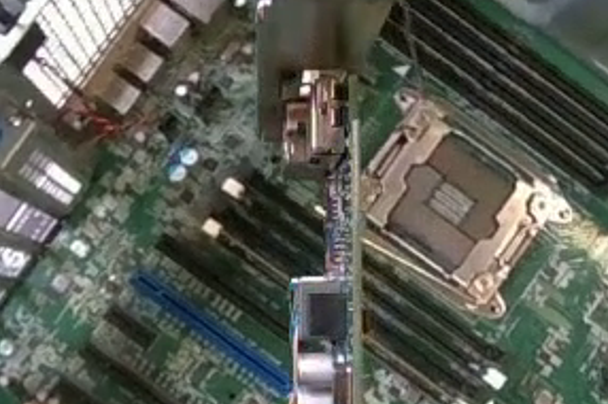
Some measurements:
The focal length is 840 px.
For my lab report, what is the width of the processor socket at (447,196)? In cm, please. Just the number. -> 8.2
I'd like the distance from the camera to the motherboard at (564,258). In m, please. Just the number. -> 0.397
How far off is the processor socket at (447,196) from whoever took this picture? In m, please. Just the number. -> 0.396
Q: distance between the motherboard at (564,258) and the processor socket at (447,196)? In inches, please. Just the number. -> 2.5
